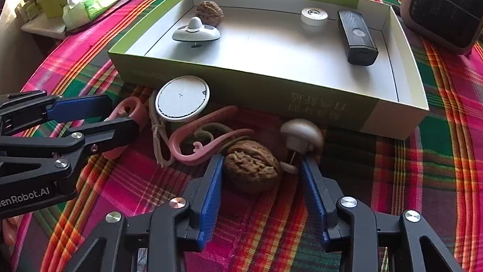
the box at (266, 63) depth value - 18 cm.
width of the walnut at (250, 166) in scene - 3 cm.
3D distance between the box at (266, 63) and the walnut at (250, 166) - 10 cm.
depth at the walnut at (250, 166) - 11 cm.
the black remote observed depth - 16 cm.
